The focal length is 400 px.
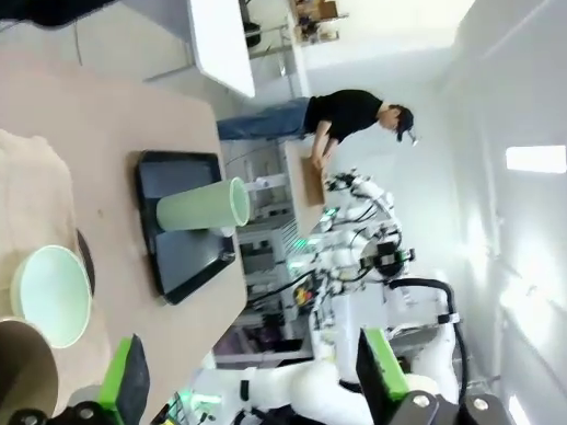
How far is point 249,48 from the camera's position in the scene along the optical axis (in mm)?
3849

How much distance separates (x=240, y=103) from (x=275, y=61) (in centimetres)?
70.0

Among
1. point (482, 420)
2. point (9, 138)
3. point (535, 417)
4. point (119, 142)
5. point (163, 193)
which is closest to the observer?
point (482, 420)

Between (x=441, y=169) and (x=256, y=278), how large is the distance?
135.48 inches

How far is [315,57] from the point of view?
4658mm

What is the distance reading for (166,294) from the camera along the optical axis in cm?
71.1

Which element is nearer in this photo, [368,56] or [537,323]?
[537,323]

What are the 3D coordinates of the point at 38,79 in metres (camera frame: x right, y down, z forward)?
(-0.333, -0.185, 0.451)

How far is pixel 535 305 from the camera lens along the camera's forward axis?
9.619 feet

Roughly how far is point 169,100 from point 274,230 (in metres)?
1.667

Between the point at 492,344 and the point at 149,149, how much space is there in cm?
456.2

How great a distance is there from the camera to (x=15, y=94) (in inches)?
16.14

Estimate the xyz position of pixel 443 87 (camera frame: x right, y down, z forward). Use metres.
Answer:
(2.133, -1.681, 4.832)

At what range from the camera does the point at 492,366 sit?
3.990 meters

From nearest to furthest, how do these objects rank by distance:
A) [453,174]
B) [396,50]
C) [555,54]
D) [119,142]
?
[119,142], [555,54], [396,50], [453,174]

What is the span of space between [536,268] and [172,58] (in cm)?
348.8

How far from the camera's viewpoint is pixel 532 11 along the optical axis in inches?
94.62

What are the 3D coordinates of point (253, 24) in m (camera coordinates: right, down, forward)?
(-0.302, -1.916, 3.740)

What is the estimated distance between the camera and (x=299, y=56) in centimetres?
337.5

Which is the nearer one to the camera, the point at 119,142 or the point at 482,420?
the point at 482,420

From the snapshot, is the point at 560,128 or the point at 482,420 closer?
the point at 482,420

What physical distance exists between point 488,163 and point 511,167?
22.88 inches

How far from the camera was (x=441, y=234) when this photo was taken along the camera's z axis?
4.985m
